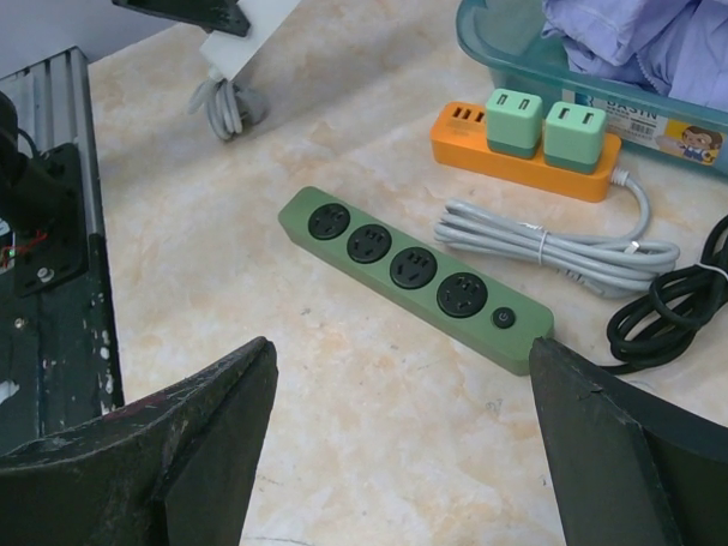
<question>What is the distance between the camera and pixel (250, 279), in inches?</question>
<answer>18.5 inches</answer>
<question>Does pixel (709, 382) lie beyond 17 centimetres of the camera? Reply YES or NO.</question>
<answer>YES</answer>
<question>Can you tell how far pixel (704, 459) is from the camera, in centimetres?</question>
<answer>6.0 centimetres</answer>
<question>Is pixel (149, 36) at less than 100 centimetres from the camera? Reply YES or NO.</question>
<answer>YES</answer>
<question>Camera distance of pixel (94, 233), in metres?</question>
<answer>0.553 metres</answer>
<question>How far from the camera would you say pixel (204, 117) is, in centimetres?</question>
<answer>60.7 centimetres</answer>
